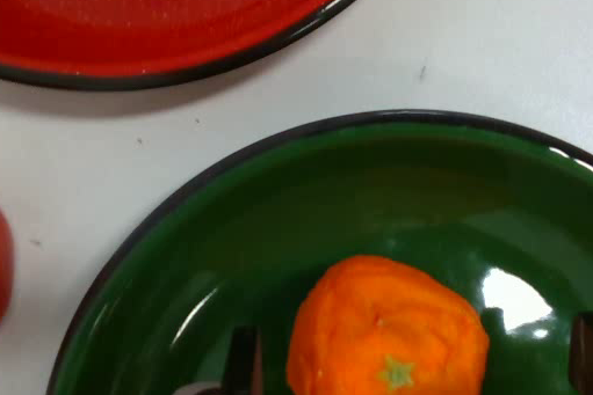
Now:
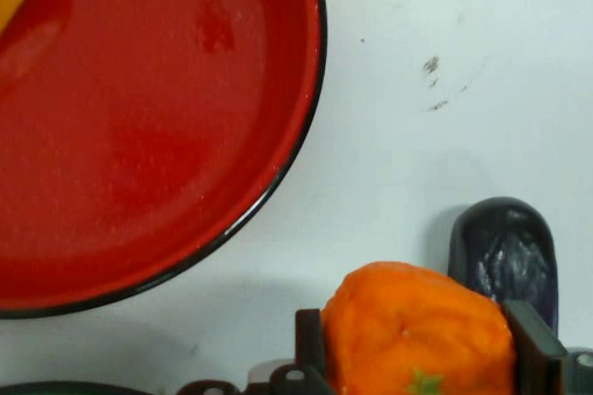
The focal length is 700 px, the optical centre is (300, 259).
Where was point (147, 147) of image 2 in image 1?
out of view
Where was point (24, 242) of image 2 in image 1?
[181, 7]
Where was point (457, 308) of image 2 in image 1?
moved
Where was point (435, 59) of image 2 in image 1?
out of view
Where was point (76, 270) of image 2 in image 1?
[256, 14]
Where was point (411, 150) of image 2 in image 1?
out of view
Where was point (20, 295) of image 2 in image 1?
[214, 47]
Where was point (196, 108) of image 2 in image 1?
out of view
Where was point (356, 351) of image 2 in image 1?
moved
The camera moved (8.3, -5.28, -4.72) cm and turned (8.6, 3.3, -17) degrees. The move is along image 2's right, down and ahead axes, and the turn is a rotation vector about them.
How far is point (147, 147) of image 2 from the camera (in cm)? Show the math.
In image 1: out of view, so can't triangulate
Estimated depth ≈ 31.2 cm
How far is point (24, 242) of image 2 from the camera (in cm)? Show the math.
In image 1: (181, 7)
Lens distortion: small
Corrected for the turn = (181, 7) rotated by (-8.6, -3.3, 17) degrees = (207, 89)
Disparity in x = 207 − 24 = 183 px
Pixels from centre = 207 − 300 = -93 px
Depth = (focal length × move right − pixels from centre × move ahead) ÷ disparity = (700 × 8.3 − (-93) × (-4.72)) ÷ 183 = (5810 − 438.96) ÷ 183 = 5371.04 ÷ 183 = 29.3 cm
